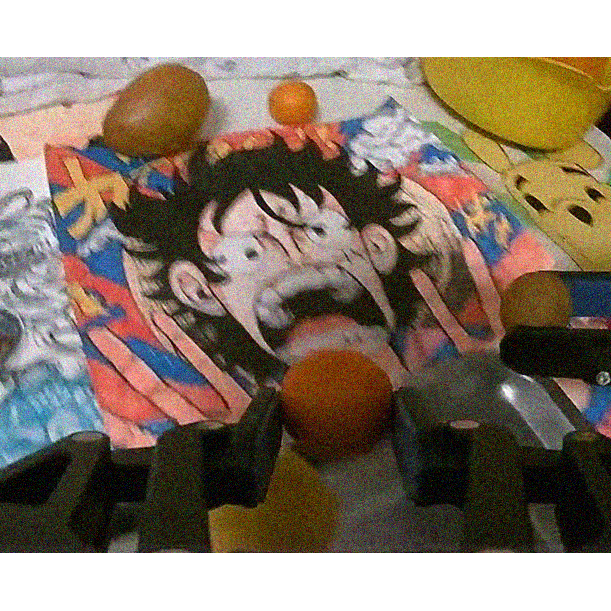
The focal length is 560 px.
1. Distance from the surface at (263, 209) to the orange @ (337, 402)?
19.3 centimetres
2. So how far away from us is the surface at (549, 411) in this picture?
About 25.7 centimetres.
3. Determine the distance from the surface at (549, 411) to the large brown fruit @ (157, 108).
I'd say 27.2 centimetres.
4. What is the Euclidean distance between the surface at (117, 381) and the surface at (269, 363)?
Approximately 7.1 centimetres.
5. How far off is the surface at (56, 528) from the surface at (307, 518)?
Approximately 11.4 centimetres.
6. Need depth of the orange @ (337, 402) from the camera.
About 14.5 centimetres from the camera.
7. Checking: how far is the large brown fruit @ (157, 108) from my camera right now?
Somewhere near 30.1 centimetres.
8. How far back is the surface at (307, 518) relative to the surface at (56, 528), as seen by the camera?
Roughly 10.2 centimetres.
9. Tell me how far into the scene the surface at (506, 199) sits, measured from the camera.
The camera is 37.3 centimetres from the surface at (506, 199).
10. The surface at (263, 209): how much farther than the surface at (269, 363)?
Approximately 6.0 centimetres.
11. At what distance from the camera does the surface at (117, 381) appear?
That's 23.1 centimetres.
